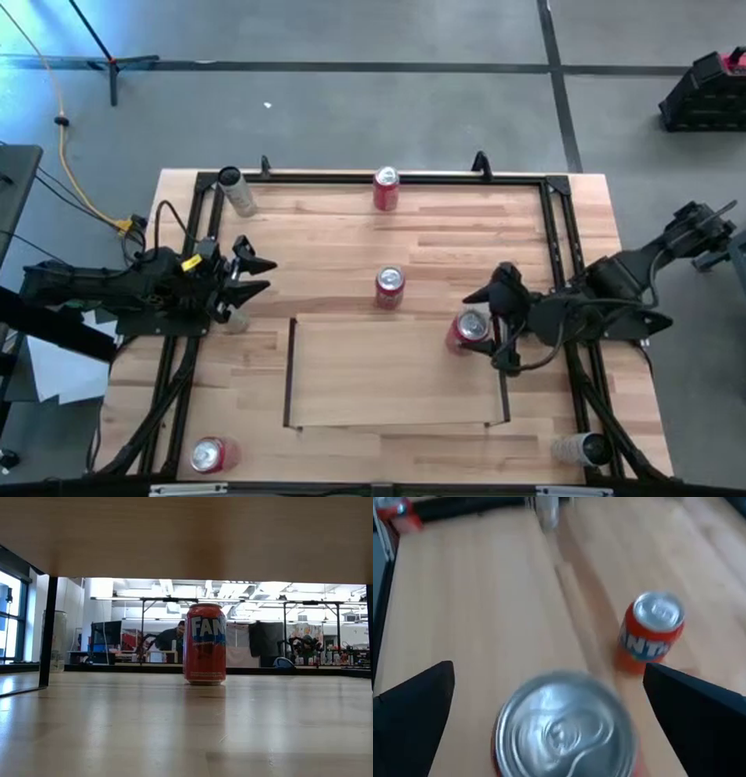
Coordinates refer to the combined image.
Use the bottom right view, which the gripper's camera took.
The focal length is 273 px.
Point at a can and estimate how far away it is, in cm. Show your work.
Location: (563, 725)
Edges: (495, 723), (632, 723)
Size in the image = 632 - 495 = 137 px
True size: about 5.5 cm
Depth = focal length * true size / size in the image = 273 * 5.5 / 137 = 11.0 cm
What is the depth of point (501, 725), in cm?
11.0
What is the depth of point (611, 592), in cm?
48.1
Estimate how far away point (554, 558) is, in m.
0.543
